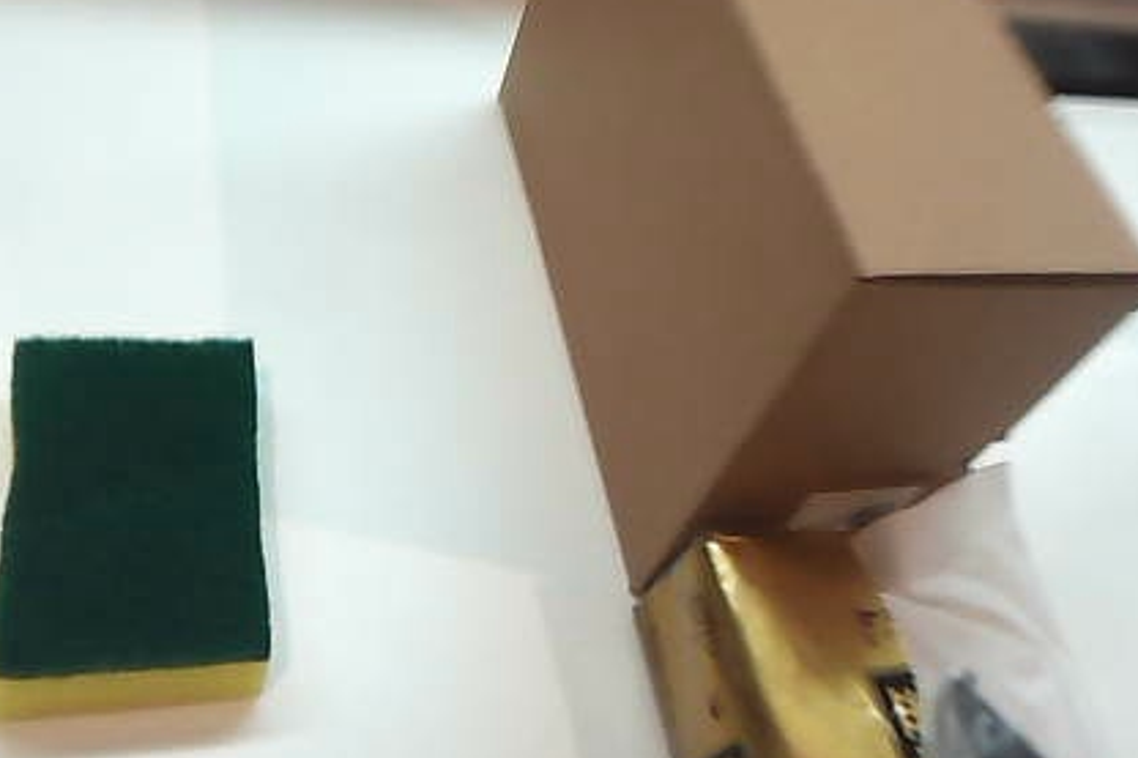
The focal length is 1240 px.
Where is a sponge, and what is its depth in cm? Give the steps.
Pixel: (129, 521)
Edge pixels: (129, 340), (129, 710)
Span in the image = 710 − 340 = 370 px
Actual span ≈ 10.6 cm
Depth = focal length × actual span / span in the image = 1240 × 10.6 / 370 = 35.5 cm
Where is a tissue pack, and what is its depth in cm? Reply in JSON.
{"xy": [794, 721], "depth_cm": 33.2}
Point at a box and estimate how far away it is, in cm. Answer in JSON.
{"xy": [805, 143], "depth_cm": 31.4}
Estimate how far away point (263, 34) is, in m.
0.538
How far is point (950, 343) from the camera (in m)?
0.318
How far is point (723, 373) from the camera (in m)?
0.350
